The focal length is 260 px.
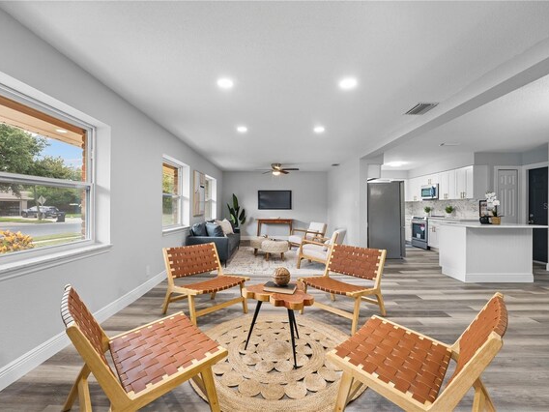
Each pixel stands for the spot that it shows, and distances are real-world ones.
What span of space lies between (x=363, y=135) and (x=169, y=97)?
3.11m

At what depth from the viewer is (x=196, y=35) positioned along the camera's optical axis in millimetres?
1781

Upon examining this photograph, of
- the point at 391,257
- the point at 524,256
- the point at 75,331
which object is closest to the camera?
the point at 75,331

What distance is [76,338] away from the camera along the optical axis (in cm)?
97

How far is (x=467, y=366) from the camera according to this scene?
1010mm

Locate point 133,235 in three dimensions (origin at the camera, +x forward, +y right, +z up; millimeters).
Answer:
(3092, -1726, -360)

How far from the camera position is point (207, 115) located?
132 inches

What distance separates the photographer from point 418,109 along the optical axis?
3151 mm

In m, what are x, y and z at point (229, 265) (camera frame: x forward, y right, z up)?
(5.06, -0.90, -1.18)

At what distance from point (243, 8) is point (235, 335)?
247cm

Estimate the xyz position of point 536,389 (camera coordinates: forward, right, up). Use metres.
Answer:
(1.70, 1.71, -1.19)

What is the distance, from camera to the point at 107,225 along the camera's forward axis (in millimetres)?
2624

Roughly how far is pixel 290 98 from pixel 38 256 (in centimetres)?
274

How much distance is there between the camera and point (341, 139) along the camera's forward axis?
4607 millimetres

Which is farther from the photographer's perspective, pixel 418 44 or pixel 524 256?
pixel 524 256

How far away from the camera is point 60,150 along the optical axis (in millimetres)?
2250

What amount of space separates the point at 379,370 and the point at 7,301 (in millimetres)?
2274

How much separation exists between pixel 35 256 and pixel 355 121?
381 centimetres

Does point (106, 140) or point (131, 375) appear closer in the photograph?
point (131, 375)

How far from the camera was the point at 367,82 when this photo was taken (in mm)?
2500

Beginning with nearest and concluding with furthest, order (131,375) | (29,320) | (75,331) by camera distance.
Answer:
(75,331) < (131,375) < (29,320)

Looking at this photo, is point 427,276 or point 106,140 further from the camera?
point 427,276

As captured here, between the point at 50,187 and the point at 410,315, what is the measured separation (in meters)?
3.70
